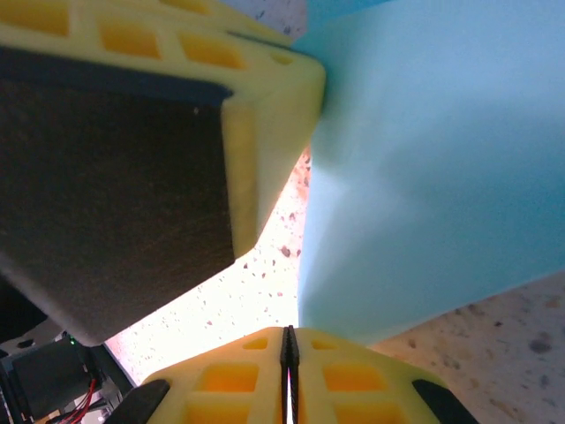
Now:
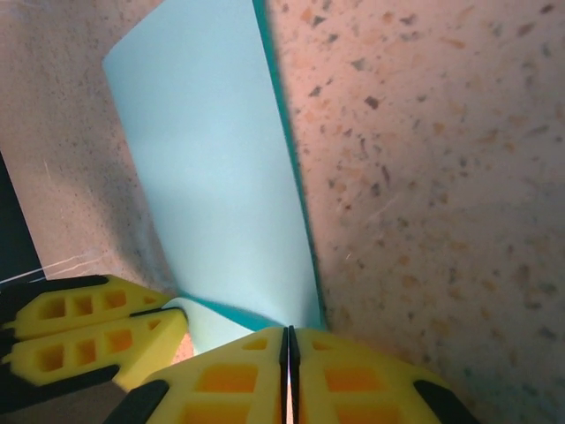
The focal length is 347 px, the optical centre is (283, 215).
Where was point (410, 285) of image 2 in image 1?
moved
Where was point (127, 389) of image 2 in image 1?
[234, 174]
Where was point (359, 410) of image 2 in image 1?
on the gripper
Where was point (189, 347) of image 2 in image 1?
[296, 182]
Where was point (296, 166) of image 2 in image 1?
moved
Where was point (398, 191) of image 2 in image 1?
moved
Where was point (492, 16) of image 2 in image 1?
out of view
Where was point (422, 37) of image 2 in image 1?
out of view
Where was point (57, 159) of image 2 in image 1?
out of view
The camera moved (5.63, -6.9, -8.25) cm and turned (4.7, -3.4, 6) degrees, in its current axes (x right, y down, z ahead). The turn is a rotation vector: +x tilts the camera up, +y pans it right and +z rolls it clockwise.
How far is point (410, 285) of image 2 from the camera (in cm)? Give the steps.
Same point in image 1: it moved, so can't triangulate
Depth by eye ≈ 7.0 cm
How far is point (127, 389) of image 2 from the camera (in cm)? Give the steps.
Same point in image 1: (234, 174)
Lens distortion: small
Corrected for the turn = (234, 174) rotated by (-4.7, 3.4, -6) degrees = (253, 207)
Disparity in y = 207 − 389 = -182 px
Pixels from centre = 207 − 215 = -8 px
Depth = (focal length × move down − pixels from centre × move ahead) ÷ disparity = (347 × (-6.9) − (-8) × (-8.25)) ÷ (-182) = (-2394.3 − 66) ÷ (-182) = -2460.3 ÷ (-182) = 13.5 cm
